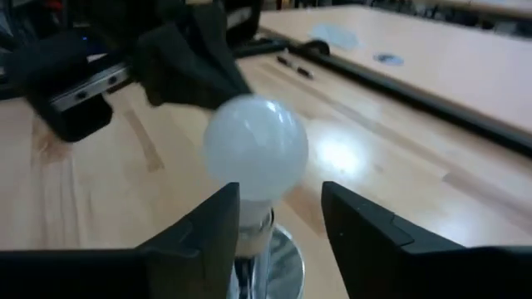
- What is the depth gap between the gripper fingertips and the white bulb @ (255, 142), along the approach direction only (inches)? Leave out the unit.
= 0.9
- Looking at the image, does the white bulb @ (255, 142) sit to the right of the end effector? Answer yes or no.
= No
